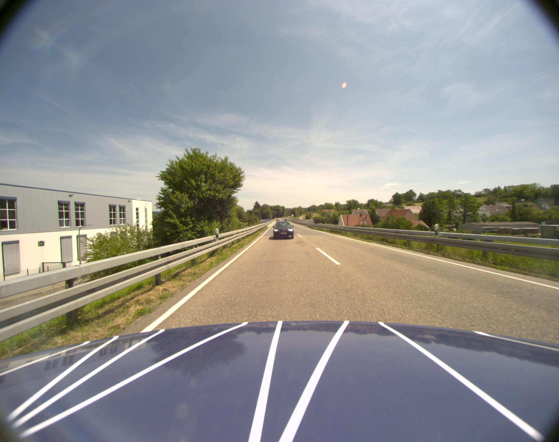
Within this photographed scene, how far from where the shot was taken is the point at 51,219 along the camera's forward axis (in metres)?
36.8

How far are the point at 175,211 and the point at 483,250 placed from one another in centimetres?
2114

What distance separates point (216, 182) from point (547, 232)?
309 feet

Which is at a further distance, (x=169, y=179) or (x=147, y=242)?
(x=169, y=179)

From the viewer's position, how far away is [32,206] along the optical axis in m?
34.1

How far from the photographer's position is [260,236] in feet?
70.1

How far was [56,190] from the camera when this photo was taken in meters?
37.6

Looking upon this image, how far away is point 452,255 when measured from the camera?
8149 mm

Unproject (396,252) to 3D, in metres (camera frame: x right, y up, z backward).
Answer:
(5.78, -1.45, -9.84)

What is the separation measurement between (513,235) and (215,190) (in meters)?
94.2

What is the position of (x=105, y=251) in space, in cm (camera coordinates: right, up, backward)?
(-1251, -202, -1403)

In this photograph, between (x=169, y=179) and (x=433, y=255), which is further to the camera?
(x=169, y=179)

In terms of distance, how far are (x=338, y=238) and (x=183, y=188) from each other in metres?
14.9

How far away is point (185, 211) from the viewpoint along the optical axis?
1743 centimetres

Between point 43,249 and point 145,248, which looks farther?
point 43,249

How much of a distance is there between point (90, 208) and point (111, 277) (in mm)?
57063

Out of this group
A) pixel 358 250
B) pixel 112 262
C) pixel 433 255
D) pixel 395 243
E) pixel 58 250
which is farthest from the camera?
pixel 58 250

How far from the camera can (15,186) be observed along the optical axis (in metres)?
31.8

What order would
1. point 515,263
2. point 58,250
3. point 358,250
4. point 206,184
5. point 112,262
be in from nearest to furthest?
point 515,263 → point 358,250 → point 112,262 → point 206,184 → point 58,250

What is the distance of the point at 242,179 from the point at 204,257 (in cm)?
1717

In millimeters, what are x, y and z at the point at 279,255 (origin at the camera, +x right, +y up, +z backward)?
(-59, -1553, -9342)

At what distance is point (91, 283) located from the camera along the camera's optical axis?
3147 millimetres

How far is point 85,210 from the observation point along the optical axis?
142 ft
